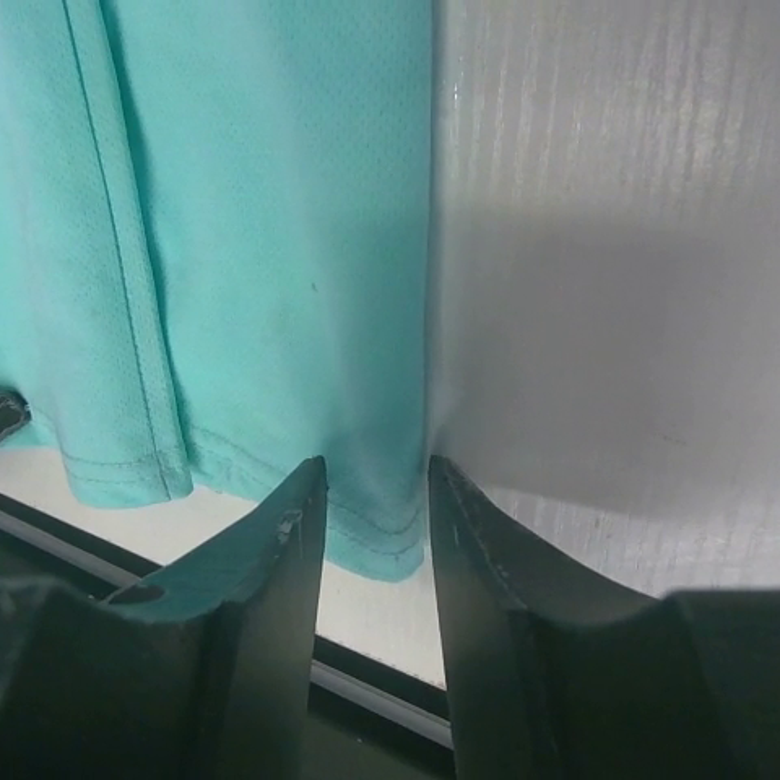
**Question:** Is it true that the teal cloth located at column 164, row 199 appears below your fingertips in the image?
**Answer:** No.

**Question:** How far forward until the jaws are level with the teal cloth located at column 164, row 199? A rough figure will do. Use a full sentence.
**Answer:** The teal cloth located at column 164, row 199 lies ahead of the gripper tips, along the gripper axis, by 2 in.

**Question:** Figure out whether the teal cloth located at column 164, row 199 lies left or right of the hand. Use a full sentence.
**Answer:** Horizontally, the teal cloth located at column 164, row 199 is offset from the gripper to the left.

